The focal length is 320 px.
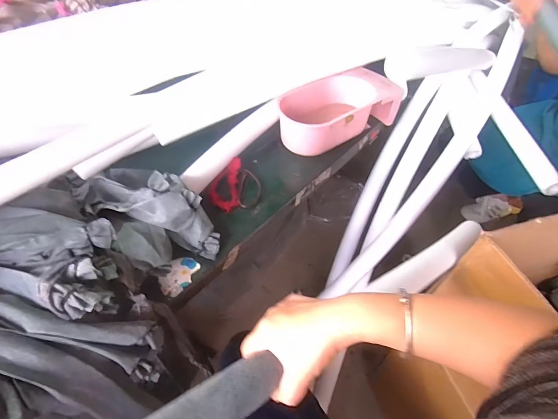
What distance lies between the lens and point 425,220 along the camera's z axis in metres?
1.550

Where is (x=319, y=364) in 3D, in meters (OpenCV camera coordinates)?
(0.038, 0.148, 0.308)

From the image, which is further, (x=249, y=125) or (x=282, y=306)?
(x=249, y=125)

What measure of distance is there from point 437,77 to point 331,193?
2.371 feet

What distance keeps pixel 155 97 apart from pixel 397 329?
2.158 ft

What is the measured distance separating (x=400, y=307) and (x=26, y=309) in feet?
1.389

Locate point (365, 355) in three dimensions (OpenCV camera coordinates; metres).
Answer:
(0.278, 0.470, 1.042)

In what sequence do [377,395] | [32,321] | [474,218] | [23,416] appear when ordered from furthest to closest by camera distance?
[474,218], [377,395], [32,321], [23,416]

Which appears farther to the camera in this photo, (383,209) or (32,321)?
(383,209)

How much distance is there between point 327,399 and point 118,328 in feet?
2.071

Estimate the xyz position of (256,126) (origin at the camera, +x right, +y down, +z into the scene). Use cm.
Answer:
(-4.6, -17.2, 66.9)

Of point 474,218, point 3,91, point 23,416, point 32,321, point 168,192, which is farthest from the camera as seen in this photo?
point 474,218

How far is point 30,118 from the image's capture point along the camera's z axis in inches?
22.47

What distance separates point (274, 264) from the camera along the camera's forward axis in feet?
4.127

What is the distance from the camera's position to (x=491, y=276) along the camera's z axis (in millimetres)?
482

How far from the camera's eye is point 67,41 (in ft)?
1.809

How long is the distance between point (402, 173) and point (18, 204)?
784 millimetres

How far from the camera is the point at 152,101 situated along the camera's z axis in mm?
701

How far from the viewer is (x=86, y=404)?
0.383 m

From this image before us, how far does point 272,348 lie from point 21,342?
0.290 meters

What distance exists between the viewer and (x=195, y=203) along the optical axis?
499mm

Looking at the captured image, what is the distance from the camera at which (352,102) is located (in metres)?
0.727

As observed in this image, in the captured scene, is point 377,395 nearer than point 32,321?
No
